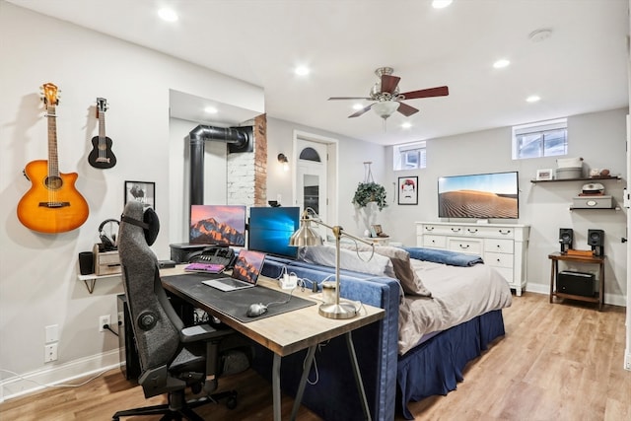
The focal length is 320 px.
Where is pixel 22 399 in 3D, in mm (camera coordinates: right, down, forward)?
(-1903, 1228, 2076)

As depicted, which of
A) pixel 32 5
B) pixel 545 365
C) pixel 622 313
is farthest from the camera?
pixel 622 313

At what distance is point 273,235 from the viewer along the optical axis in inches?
89.8

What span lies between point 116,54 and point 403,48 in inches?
90.7

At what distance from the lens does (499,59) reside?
283 cm

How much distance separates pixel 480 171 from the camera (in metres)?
5.37

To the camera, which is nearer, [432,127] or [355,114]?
[355,114]

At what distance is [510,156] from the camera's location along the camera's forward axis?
199 inches

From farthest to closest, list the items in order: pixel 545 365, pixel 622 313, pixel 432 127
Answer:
pixel 432 127
pixel 622 313
pixel 545 365

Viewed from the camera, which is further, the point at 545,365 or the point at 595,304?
the point at 595,304

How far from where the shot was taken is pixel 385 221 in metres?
6.55

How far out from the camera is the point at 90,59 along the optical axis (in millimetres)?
2395

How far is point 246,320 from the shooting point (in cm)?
140

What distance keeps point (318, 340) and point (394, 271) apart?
37.2 inches

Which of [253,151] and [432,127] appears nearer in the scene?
[253,151]

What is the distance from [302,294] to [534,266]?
4539 mm

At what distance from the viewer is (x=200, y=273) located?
2.34m

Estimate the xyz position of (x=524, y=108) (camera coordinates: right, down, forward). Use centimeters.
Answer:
(272, -132, 417)

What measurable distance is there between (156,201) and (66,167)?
0.65 meters

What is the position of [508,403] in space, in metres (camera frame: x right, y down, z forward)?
(1.25, 1.25, 2.07)

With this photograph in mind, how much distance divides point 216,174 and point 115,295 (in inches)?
77.4

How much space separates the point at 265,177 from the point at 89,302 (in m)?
2.24

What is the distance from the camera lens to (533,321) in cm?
357
